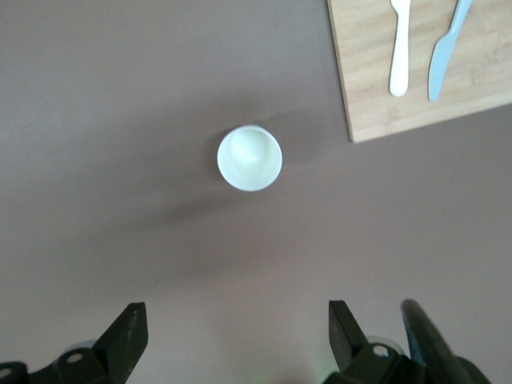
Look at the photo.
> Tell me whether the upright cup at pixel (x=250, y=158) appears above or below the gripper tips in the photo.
In the photo, the upright cup at pixel (x=250, y=158) is above the gripper tips.
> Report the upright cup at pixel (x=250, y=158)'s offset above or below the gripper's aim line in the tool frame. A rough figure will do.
The gripper should go 8 centimetres up.
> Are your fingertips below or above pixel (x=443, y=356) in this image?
In the image, the fingertips are above pixel (x=443, y=356).
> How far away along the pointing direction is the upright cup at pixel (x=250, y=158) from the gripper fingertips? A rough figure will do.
29 centimetres more.
